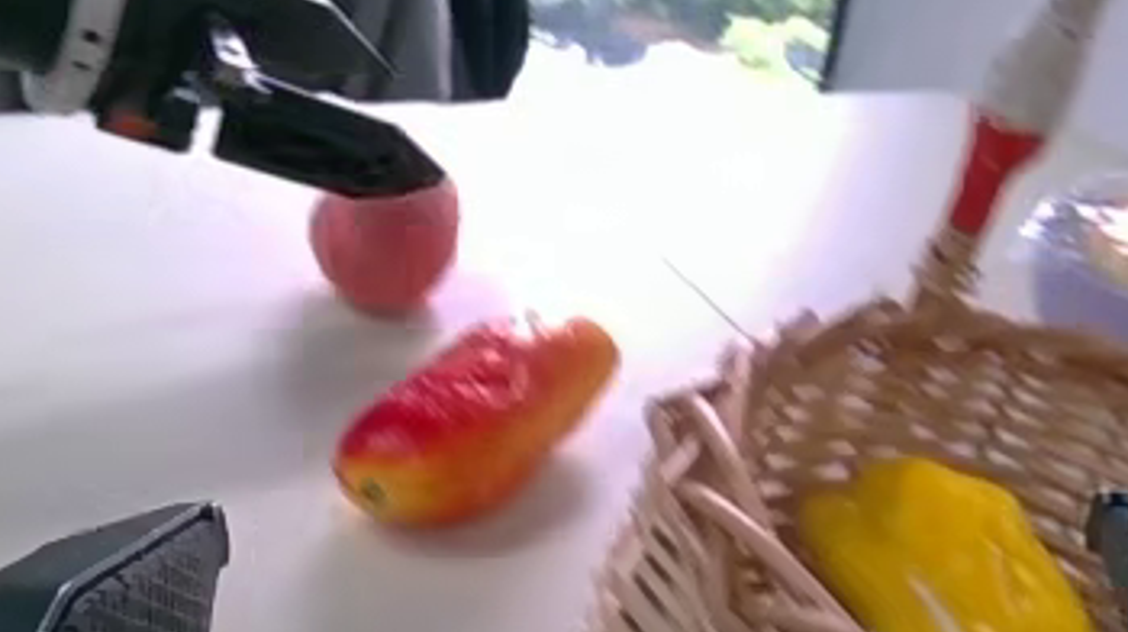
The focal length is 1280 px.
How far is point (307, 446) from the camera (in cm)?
42.5
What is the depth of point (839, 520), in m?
0.320
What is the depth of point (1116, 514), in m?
0.100
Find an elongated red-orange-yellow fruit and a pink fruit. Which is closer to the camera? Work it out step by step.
Elongated red-orange-yellow fruit: pixel (456, 436), depth ≈ 37.4 cm
Pink fruit: pixel (385, 249), depth ≈ 47.8 cm
Depths: 37.4 < 47.8
Answer: elongated red-orange-yellow fruit
